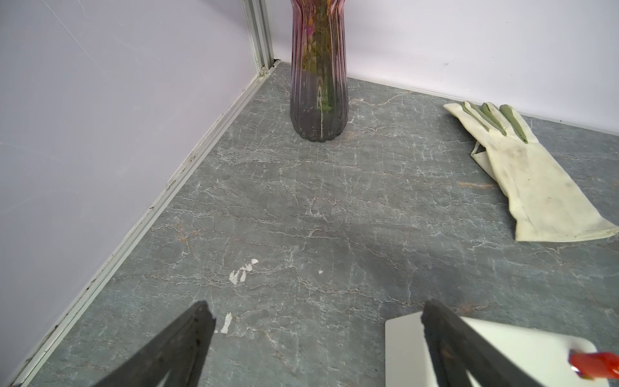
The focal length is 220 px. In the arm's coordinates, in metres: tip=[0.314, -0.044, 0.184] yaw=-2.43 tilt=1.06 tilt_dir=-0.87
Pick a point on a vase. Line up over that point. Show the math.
Vase: pixel (319, 86)
Going straight down, the gripper lands at: (311, 333)
Error right in the picture ≈ 0.013 m
Error up in the picture ≈ 0.286 m
Picture right, in the arm's axes = (cos(yaw), sin(yaw)) = (cos(-2.43), sin(-2.43)) = (-0.757, -0.653)
Picture up, in the arm's axes = (-sin(yaw), cos(yaw)) = (0.653, -0.757)
Move = error right · picture right + error up · picture up = 0.013 · (-0.757, -0.653) + 0.286 · (0.653, -0.757) = (0.177, -0.225) m
Target = tip + move = (0.314, -0.044) + (0.177, -0.225) = (0.491, -0.269) m
Distance to move = √(0.177² + (-0.225)²) = 0.286 m
Already lined up (within 0.02 m)? 0.286 ≥ 0.02, so no
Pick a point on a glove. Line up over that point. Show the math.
Glove: pixel (553, 213)
Going straight down, the gripper lands at: (311, 333)
Error right in the picture ≈ 0.334 m
Error up in the picture ≈ 0.128 m
Picture right, in the arm's axes = (cos(yaw), sin(yaw)) = (cos(-2.43), sin(-2.43)) = (-0.757, -0.653)
Picture up, in the arm's axes = (-sin(yaw), cos(yaw)) = (0.653, -0.757)
Move = error right · picture right + error up · picture up = 0.334 · (-0.757, -0.653) + 0.128 · (0.653, -0.757) = (-0.169, -0.315) m
Target = tip + move = (0.314, -0.044) + (-0.169, -0.315) = (0.145, -0.359) m
Distance to move = √((-0.169)² + (-0.315)²) = 0.357 m
Already lined up (within 0.02 m)? 0.357 ≥ 0.02, so no
